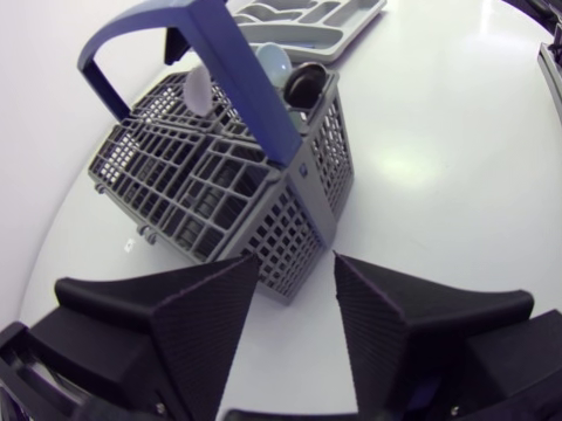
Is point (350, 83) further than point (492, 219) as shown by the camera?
Yes

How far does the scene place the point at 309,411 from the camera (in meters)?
0.167

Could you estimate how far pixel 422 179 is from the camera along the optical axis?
22.6cm

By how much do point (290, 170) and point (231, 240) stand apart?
48 millimetres

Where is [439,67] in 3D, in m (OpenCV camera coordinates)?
(0.222, -0.203, 0.287)

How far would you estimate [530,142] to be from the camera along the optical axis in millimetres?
191

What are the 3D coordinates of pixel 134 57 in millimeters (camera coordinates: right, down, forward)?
(-410, -397, 549)

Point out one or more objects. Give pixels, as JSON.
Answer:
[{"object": "basket", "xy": [213, 186]}]

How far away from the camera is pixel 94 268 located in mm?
331

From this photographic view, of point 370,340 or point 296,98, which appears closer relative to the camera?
point 370,340

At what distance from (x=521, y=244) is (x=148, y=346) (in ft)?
0.859

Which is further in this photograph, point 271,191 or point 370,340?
point 271,191

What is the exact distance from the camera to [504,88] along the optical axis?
234 mm

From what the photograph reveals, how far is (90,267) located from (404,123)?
0.487 metres

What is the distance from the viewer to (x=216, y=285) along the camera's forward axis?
0.074 m

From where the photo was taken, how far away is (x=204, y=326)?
6.5cm

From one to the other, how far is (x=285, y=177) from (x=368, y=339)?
9.4 cm

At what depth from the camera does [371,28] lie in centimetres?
38.8
